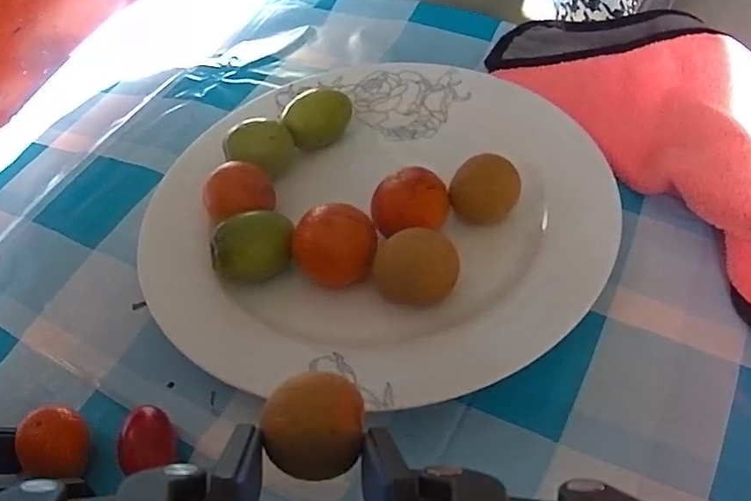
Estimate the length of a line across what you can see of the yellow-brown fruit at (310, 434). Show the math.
Actual size: about 2.4 cm
Edge pixels: (306, 480), (317, 372)
Size in pixels = sqrt((317 - 306)^2 + (480 - 372)^2) = 109 px
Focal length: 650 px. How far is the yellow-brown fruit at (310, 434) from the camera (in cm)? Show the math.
Depth = focal length * actual size / size in pixels = 650 * 2.4 / 109 = 14.3 cm
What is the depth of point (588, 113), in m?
0.29
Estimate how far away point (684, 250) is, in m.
0.24
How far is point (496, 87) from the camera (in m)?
0.30
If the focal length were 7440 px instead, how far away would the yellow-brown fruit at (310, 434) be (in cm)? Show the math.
Depth = focal length * actual size / size in pixels = 7440 * 2.4 / 109 = 163.8 cm
